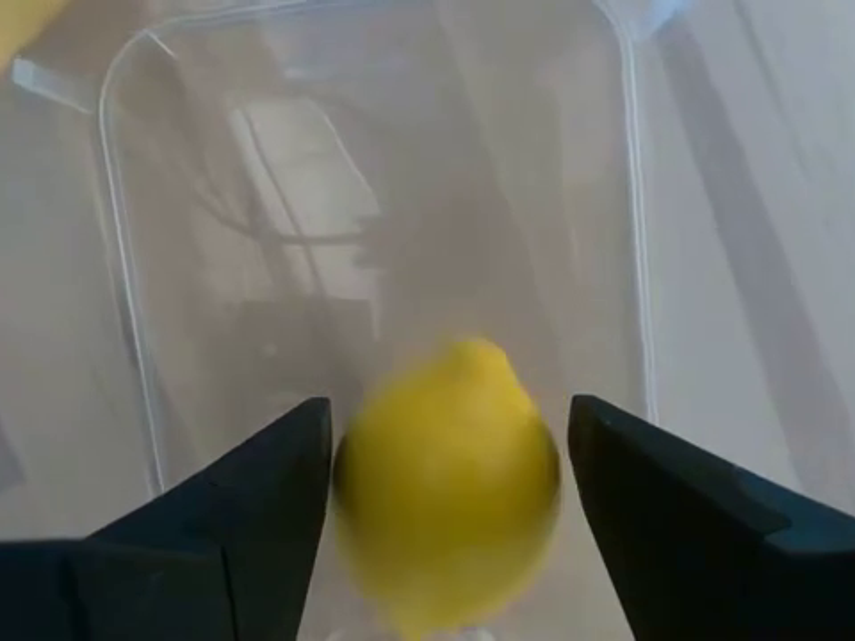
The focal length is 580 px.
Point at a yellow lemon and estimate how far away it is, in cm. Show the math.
Position in the image: (446, 474)
Endpoints: (345, 553), (548, 435)
Apparent size = √((548 − 345)² + (553 − 435)²) = 235 px
Physical size ≈ 4.3 cm
Distance from the camera = focal length × physical size ÷ apparent size = 580 × 4.3 ÷ 235 = 10.6 cm
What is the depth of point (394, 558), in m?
0.102
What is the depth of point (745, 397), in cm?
14.1
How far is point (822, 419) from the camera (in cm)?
14.2
